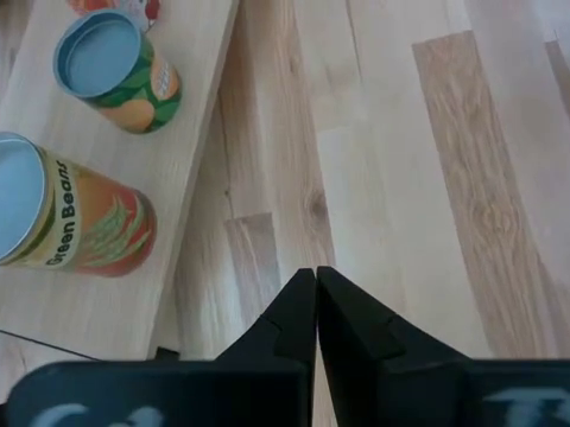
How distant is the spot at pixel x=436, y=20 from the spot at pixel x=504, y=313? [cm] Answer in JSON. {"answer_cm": 22.8}
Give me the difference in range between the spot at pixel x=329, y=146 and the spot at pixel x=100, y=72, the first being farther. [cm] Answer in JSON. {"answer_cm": 6.2}
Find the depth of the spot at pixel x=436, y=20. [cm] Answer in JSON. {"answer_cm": 30.8}
